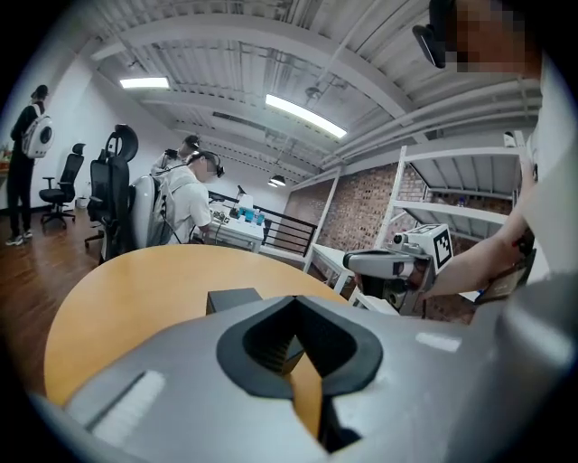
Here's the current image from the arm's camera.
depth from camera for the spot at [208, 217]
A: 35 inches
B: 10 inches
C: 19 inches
A
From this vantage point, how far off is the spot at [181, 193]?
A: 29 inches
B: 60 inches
A
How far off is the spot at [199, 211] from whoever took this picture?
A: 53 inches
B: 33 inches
B
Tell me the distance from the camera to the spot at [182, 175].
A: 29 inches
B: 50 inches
A
